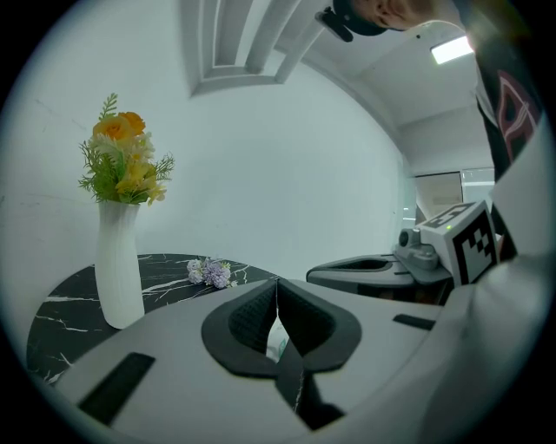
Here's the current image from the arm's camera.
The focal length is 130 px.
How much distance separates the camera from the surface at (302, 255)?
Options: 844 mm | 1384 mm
844 mm
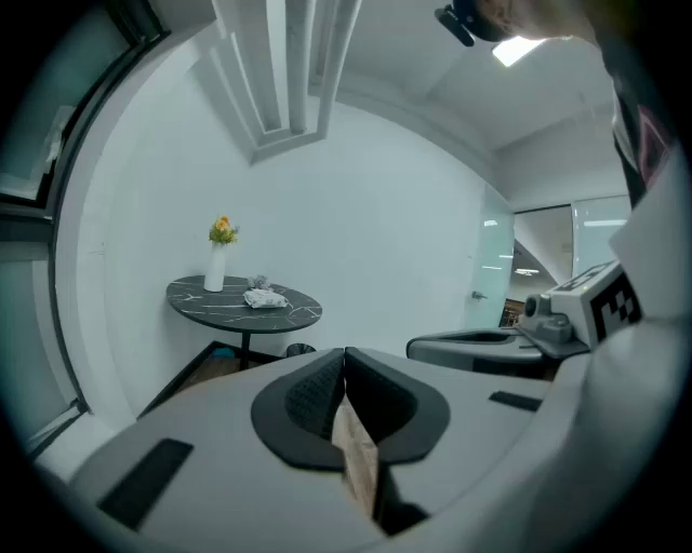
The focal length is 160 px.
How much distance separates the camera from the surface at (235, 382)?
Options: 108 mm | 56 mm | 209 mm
56 mm
